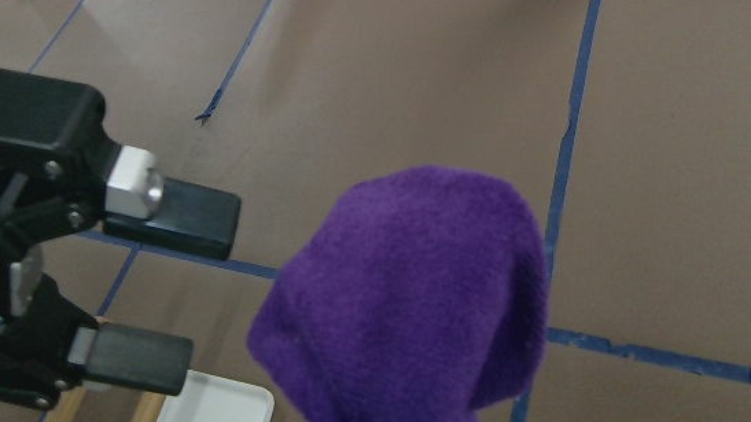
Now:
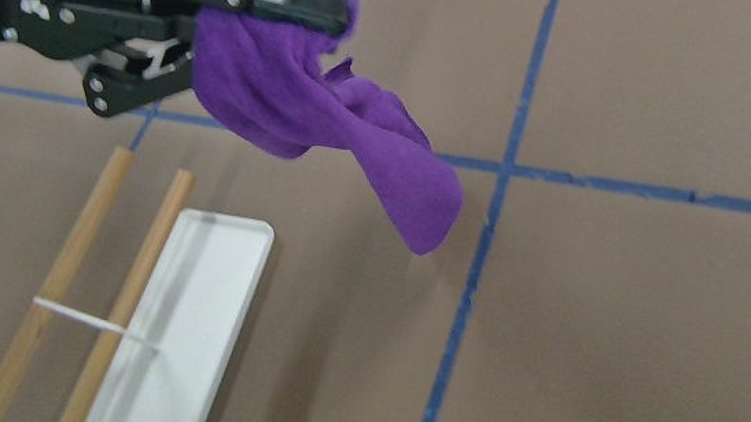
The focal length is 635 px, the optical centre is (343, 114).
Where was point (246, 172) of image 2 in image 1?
[241, 322]
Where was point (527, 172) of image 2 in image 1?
[560, 336]
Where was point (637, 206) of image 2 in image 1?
[690, 385]
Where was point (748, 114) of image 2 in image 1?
out of view
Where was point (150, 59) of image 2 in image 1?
moved
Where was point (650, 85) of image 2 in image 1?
[688, 234]
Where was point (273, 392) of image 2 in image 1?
out of view
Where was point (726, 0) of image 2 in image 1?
out of view
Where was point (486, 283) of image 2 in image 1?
out of view
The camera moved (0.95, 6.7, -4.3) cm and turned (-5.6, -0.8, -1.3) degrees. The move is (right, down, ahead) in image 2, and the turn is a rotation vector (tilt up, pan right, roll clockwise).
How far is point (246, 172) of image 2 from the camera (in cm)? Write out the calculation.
In image 1: (241, 322)
Lens distortion: small
Corrected for the turn = (241, 322) rotated by (5.6, 0.8, 1.3) degrees = (249, 253)
Shift in y = 253 − 172 = 81 px
Pixels from centre = 253 − 114 = 139 px
Depth = (focal length × move down − pixels from centre × move ahead) ÷ shift = (635 × 6.7 − 139 × (-4.3)) ÷ 81 = (4254.5 − (-597.7)) ÷ 81 = 4852.2 ÷ 81 = 59.9 cm
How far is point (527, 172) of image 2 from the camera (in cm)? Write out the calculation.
In image 1: (560, 336)
Lens distortion: small
Corrected for the turn = (560, 336) rotated by (5.6, 0.8, 1.3) degrees = (559, 274)
Shift in y = 274 − 172 = 102 px
Pixels from centre = 274 − 114 = 160 px
Depth = (focal length × move down − pixels from centre × move ahead) ÷ shift = (635 × 6.7 − 160 × (-4.3)) ÷ 102 = (4254.5 − (-688)) ÷ 102 = 4942.5 ÷ 102 = 48.5 cm
